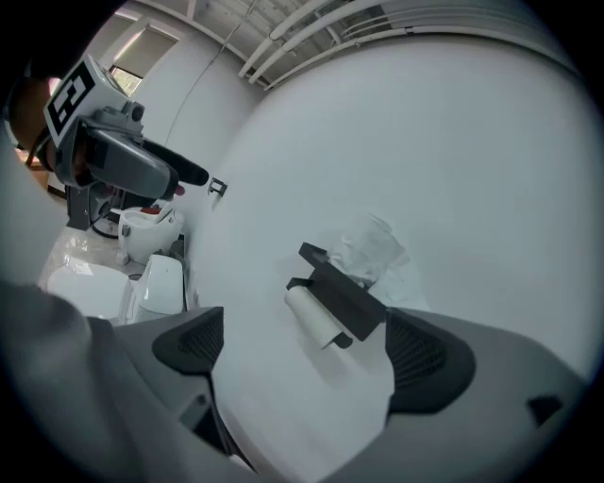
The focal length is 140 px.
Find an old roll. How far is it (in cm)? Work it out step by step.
Pixel: (311, 316)
Endpoints: (301, 324), (323, 305)
Size in pixels = sqrt((323 - 301)^2 + (324 - 305)^2) = 29 px
Actual size ≈ 4.3 cm
Depth = focal length * actual size / size in pixels = 140 * 4.3 / 29 = 20.8 cm
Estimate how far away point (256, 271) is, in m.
0.442
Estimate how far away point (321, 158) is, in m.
0.397
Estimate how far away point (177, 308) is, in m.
0.406
